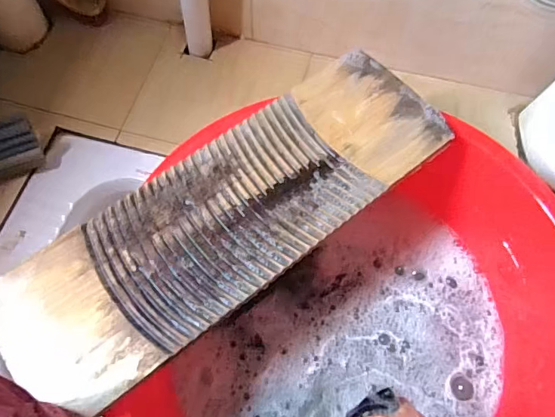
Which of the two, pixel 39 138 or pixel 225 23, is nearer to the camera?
pixel 39 138

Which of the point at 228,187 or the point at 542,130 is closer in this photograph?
the point at 228,187

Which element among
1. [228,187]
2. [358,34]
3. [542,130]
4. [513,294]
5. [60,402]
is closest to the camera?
[60,402]

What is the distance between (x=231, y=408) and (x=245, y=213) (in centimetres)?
27.0

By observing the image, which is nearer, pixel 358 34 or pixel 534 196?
pixel 534 196

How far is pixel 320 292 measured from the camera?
69.1cm

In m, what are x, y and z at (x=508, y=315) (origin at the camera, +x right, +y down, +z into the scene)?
(0.335, 0.155, 0.682)

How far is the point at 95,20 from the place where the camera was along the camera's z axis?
937 mm

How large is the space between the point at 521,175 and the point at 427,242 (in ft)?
0.57

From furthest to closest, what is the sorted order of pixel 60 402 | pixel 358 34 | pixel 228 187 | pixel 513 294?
pixel 358 34 → pixel 513 294 → pixel 228 187 → pixel 60 402

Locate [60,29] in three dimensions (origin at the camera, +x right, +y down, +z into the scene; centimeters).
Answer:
(-44.0, -36.3, 93.8)

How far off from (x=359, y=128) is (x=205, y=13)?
418 millimetres

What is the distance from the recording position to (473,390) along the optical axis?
648 millimetres

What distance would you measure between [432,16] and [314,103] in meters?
0.34

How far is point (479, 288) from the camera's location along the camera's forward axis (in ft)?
2.33

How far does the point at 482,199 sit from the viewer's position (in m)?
0.68

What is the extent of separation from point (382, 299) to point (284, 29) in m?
0.55

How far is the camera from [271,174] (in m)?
0.59

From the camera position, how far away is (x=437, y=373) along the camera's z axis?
0.66m

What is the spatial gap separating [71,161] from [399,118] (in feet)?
1.87

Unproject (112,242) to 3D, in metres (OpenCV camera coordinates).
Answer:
(-0.193, 0.039, 0.545)

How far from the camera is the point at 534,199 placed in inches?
24.12

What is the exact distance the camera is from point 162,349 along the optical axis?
0.49m
